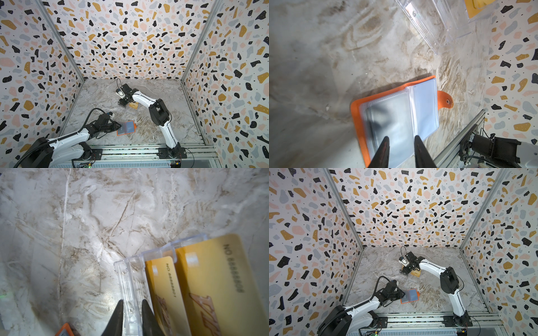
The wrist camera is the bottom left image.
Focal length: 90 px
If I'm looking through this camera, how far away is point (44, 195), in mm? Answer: 226 mm
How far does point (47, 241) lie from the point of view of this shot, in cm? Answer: 21 cm
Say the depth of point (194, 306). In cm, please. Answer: 7 cm
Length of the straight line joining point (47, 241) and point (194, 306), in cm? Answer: 29 cm
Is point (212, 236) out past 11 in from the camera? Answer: no
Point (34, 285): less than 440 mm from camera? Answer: yes
